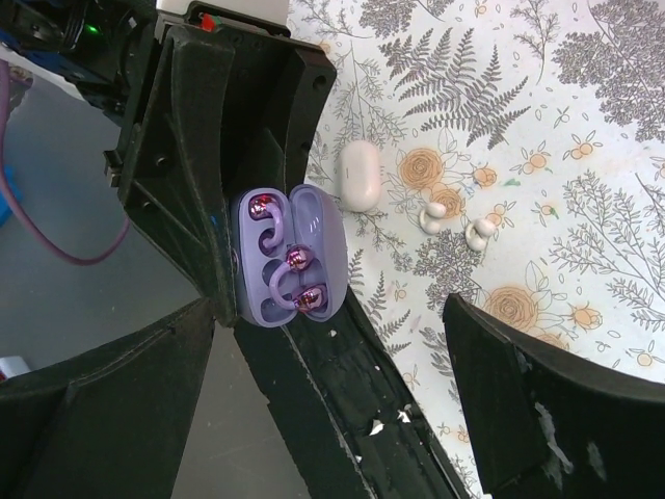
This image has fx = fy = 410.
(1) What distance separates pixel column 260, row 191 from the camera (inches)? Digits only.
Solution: 7.0
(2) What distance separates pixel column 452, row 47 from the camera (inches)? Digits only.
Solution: 15.0
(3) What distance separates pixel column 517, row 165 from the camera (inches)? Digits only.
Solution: 13.7
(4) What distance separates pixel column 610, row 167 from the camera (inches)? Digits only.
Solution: 12.8
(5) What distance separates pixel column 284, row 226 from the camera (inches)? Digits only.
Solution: 7.3
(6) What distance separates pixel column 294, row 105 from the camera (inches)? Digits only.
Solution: 7.4
